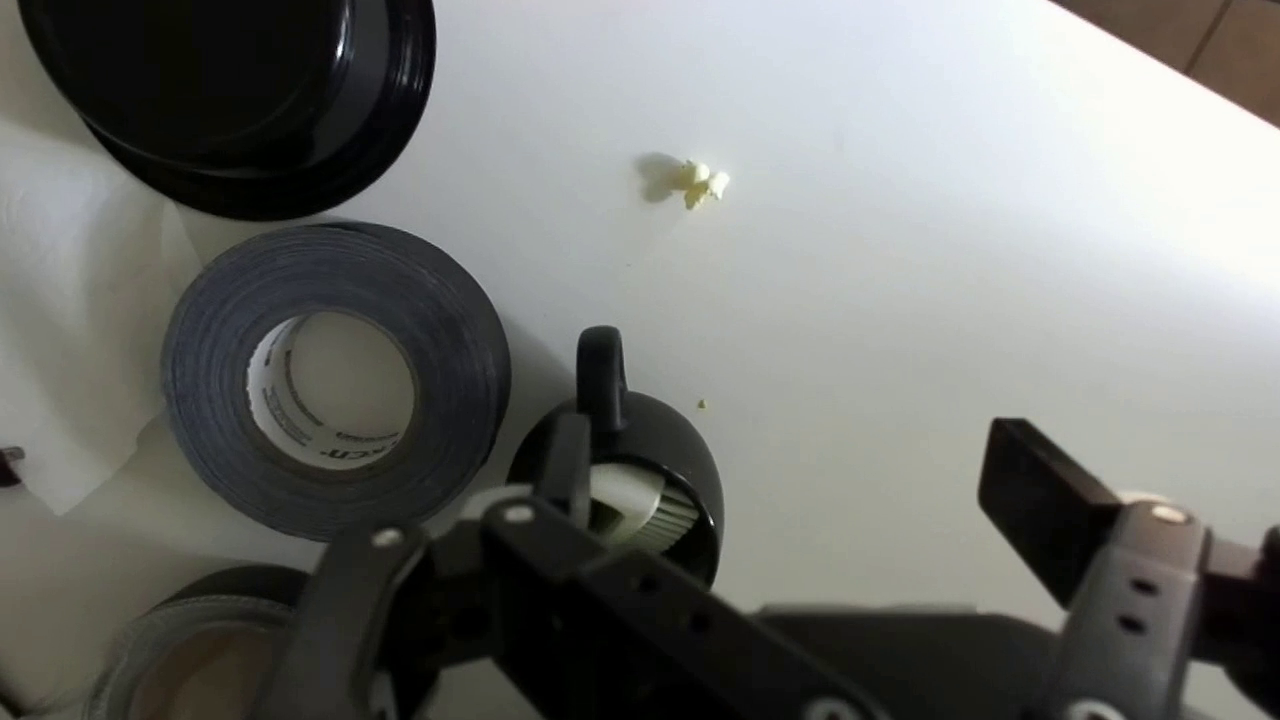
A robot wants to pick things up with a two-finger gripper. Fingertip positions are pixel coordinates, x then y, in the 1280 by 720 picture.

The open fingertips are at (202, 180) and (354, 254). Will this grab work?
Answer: No

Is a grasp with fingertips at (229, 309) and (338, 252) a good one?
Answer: No

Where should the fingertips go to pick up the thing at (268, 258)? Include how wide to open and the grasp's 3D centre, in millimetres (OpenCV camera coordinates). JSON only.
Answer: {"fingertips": [[241, 226], [323, 333]], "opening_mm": 63, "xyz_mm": [-177, -40, 360]}

